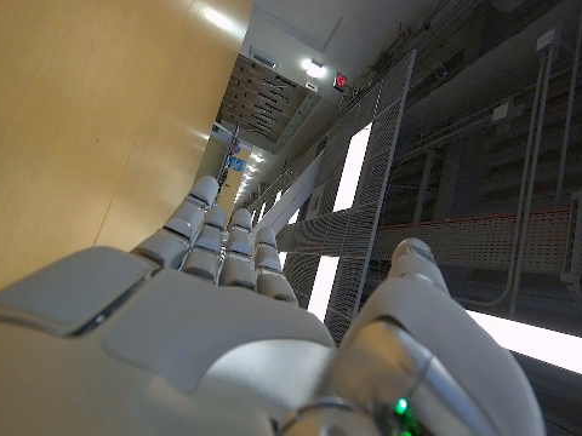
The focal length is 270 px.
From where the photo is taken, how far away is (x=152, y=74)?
0.430 metres

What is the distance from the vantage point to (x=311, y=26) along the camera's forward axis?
421.7 centimetres

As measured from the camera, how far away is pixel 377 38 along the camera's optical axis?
13.322 ft

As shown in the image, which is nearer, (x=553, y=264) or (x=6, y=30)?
(x=6, y=30)

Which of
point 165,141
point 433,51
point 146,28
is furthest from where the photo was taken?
point 433,51

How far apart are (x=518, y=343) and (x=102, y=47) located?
74.21 inches

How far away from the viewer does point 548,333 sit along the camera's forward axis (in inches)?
49.67

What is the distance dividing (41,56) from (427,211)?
3.387 m

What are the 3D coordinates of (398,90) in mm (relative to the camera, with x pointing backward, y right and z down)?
(-3085, 1213, -1337)

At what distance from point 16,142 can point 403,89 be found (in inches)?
131.66

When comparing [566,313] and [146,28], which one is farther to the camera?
[566,313]

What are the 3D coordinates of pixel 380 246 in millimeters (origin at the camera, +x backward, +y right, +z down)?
(-3023, 1000, 299)

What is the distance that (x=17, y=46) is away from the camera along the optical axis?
194mm

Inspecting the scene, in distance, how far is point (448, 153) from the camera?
304.7 centimetres

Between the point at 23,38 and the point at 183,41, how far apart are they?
38.3cm

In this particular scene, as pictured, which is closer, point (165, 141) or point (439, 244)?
point (165, 141)

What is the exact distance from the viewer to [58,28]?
0.224 m

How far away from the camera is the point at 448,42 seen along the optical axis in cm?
380.0

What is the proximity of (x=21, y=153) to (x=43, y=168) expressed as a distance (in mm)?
33

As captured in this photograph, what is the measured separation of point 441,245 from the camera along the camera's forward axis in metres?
2.256

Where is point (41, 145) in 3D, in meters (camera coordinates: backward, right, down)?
(-0.246, -0.228, -0.061)

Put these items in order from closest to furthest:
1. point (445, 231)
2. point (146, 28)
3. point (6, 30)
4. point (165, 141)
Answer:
point (6, 30) → point (146, 28) → point (165, 141) → point (445, 231)

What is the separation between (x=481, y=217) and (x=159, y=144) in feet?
7.253
